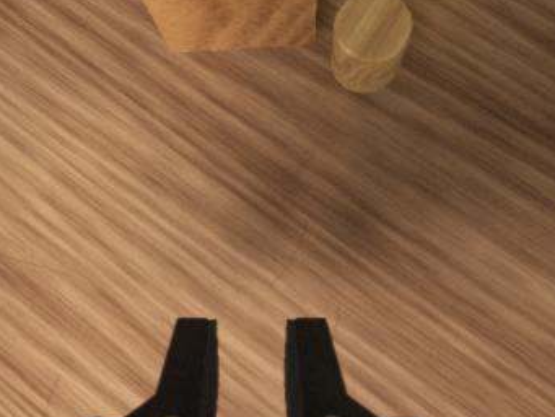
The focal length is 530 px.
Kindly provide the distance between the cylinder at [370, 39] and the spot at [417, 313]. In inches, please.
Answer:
3.4 inches
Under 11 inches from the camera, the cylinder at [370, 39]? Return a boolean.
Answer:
true
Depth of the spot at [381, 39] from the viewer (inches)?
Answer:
6.4 inches
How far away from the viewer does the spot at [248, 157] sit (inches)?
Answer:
7.3 inches
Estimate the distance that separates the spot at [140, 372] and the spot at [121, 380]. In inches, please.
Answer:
0.3 inches
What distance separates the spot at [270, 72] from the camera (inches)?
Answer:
7.5 inches
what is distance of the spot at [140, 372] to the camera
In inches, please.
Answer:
6.9 inches
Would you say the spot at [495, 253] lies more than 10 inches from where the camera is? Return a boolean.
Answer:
false
